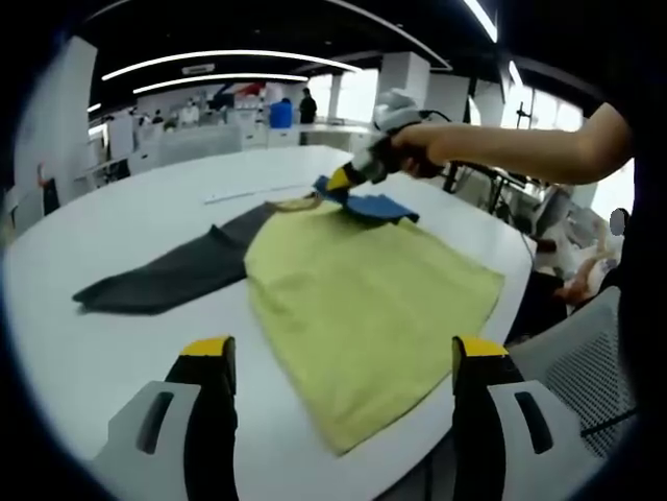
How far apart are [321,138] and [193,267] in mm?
3441

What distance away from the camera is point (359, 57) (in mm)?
3969

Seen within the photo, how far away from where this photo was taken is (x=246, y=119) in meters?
1.916

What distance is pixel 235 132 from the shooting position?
3.082 feet

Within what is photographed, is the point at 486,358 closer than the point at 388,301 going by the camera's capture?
Yes

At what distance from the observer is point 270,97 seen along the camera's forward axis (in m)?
5.146

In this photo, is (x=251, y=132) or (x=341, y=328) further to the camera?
(x=251, y=132)

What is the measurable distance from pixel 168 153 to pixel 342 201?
0.975 meters

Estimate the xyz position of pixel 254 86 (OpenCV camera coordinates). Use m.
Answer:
(-2.530, -4.555, 4.774)

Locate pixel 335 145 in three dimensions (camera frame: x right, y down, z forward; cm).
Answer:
(-11.8, -148.4, 307.8)

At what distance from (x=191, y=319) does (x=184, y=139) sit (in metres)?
1.031

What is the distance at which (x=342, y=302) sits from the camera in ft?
0.819

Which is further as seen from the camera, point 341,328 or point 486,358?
point 341,328

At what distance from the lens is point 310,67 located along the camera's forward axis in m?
4.813

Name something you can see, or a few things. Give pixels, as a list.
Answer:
- white table (94, 354)

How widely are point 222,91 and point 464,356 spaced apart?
6991 mm

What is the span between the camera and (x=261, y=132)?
2069mm

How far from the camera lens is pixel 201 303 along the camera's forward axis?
0.214 meters
